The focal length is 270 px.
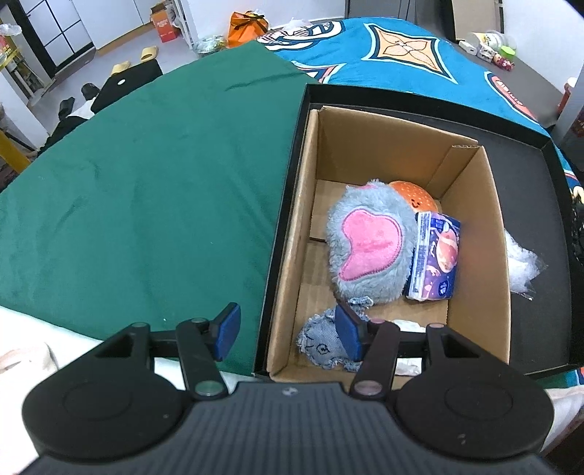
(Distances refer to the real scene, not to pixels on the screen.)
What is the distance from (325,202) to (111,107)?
0.47m

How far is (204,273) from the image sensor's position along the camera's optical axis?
0.26 metres

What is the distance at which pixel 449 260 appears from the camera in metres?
0.19

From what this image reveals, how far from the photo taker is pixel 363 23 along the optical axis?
436 millimetres

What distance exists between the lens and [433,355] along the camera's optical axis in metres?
0.07

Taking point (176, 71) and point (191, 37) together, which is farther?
point (191, 37)

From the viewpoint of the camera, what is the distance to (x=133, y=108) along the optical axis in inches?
15.16

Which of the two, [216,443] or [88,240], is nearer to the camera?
[216,443]

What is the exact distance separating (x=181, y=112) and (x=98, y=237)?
8.71 inches

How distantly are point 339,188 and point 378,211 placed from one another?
95 mm

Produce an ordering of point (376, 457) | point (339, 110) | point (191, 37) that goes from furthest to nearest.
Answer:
point (191, 37) > point (339, 110) > point (376, 457)

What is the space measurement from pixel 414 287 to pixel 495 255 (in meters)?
0.07

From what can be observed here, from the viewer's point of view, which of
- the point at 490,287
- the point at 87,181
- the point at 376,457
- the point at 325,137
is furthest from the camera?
the point at 87,181

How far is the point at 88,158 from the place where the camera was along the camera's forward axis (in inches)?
13.83

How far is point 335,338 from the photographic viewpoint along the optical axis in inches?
7.30

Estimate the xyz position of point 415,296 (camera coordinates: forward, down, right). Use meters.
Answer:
(0.191, 0.040, 0.097)

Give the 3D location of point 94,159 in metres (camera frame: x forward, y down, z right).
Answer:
(0.349, -0.139, -0.320)

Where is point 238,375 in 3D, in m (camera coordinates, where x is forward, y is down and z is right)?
(0.208, 0.111, -0.042)

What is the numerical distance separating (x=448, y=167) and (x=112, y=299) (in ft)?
1.20

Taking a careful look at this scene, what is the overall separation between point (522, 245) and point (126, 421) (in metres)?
0.36

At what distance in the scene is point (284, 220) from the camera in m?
0.24

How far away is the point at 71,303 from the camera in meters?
0.26

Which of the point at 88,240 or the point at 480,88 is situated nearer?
the point at 88,240
